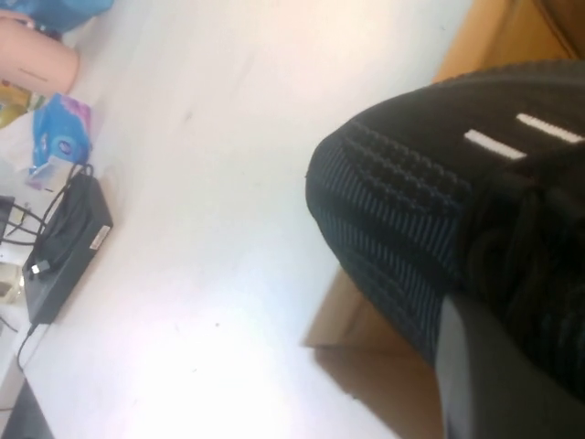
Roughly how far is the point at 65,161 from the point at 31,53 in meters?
0.284

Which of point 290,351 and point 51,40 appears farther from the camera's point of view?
point 51,40

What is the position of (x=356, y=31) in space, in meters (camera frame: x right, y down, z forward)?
(0.070, -0.188, 0.536)

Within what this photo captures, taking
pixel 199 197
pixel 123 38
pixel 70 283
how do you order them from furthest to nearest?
pixel 123 38 > pixel 70 283 > pixel 199 197

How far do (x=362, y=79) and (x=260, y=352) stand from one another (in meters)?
0.267

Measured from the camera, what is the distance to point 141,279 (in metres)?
0.689

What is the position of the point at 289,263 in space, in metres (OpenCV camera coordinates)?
(0.004, 0.035, 0.503)

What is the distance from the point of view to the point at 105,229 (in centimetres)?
77.8

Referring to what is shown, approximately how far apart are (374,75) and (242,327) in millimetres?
264

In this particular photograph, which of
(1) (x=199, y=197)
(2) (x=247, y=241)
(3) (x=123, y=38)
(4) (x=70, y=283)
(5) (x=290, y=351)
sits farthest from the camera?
(3) (x=123, y=38)

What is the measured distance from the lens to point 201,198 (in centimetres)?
64.4

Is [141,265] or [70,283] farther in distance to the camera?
[70,283]

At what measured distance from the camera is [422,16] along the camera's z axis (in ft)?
1.574

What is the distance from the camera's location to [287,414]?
0.452 m

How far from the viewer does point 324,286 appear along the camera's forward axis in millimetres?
463

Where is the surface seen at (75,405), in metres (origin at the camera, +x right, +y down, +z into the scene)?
(-0.271, 0.233, 0.718)

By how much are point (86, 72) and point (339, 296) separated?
3.112 feet

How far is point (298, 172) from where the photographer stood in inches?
20.97

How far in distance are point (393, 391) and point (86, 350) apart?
571 millimetres

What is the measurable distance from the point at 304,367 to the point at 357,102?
240 millimetres

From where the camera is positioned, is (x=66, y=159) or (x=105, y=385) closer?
(x=105, y=385)

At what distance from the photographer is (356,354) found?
0.282 meters

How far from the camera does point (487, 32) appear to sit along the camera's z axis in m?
0.267
